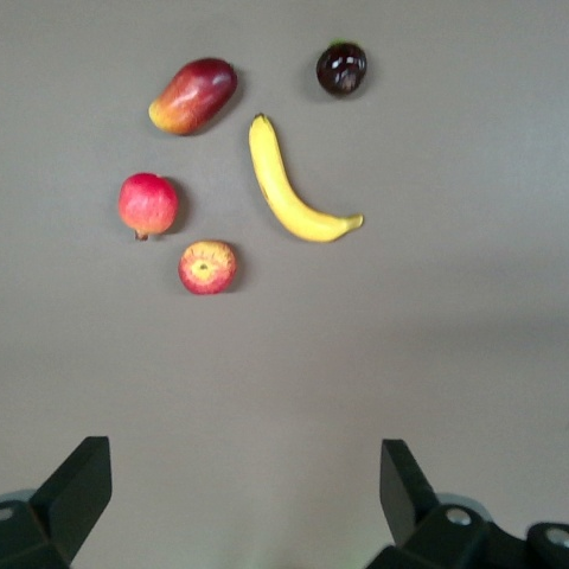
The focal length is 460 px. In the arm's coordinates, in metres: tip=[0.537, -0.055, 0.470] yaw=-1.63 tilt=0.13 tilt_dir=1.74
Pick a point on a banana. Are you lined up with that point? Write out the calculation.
Banana: at (306, 222)
Going straight down, the gripper lands at: (310, 294)
Error right in the image ≈ -0.002 m
Error up in the image ≈ 0.097 m
Image right, in the arm's axes = (cos(yaw), sin(yaw)) = (cos(-1.63), sin(-1.63)) = (-0.059, -0.998)
Image up, in the arm's axes = (-sin(yaw), cos(yaw)) = (0.998, -0.059)
Move = error right × image right + error up × image up = -0.002 × (-0.059, -0.998) + 0.097 × (0.998, -0.059) = (0.097, -0.004) m
Target = tip + move = (0.537, -0.055) + (0.097, -0.004) = (0.634, -0.059) m
Distance to move = √(0.097² + (-0.004)²) = 0.097 m
Lined up (within 0.02 m)? 0.097 ≥ 0.02, so no
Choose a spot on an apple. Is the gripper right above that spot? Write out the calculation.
Apple: at (208, 261)
Going straight down, the gripper lands at: (310, 294)
Error right in the image ≈ -0.124 m
Error up in the image ≈ 0.051 m
Image right, in the arm's axes = (cos(yaw), sin(yaw)) = (cos(-1.63), sin(-1.63)) = (-0.059, -0.998)
Image up, in the arm's axes = (-sin(yaw), cos(yaw)) = (0.998, -0.059)
Move = error right × image right + error up × image up = -0.124 × (-0.059, -0.998) + 0.051 × (0.998, -0.059) = (0.058, 0.121) m
Target = tip + move = (0.537, -0.055) + (0.058, 0.121) = (0.595, 0.066) m
Distance to move = √(0.058² + 0.121²) = 0.134 m
Lined up (within 0.02 m)? 0.134 ≥ 0.02, so no
